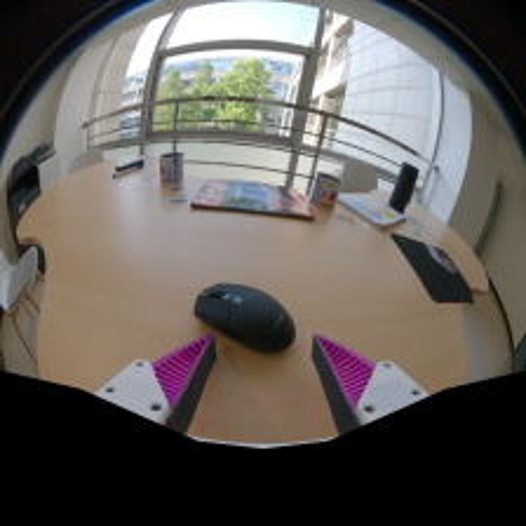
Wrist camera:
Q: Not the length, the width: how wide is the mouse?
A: 2.3 inches.
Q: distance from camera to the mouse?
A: 7.5 inches.
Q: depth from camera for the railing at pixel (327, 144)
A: 62.6 inches.
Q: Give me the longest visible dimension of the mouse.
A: 4.2 inches.
